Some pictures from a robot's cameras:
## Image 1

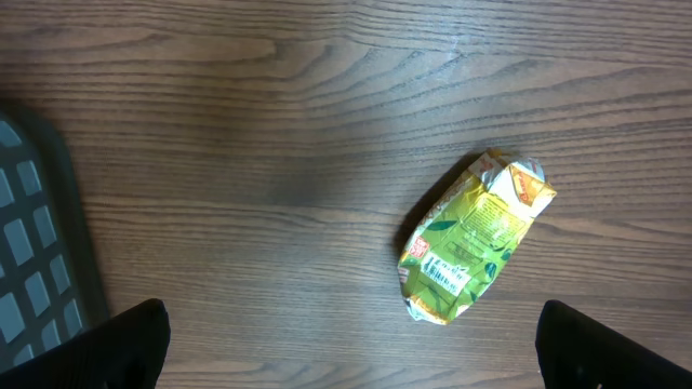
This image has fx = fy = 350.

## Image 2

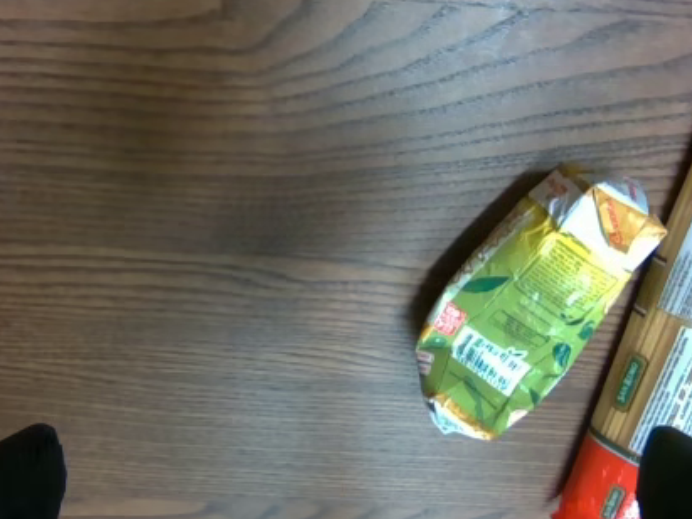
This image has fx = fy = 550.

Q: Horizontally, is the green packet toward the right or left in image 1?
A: right
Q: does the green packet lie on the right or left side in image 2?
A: right
